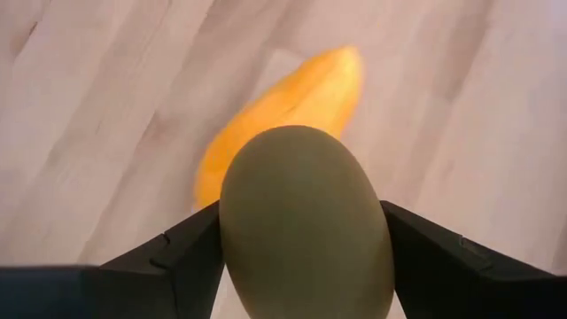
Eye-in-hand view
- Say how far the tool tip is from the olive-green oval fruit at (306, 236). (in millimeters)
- Distance from the claw tips to the olive-green oval fruit at (306, 236) is estimated at 30 mm.
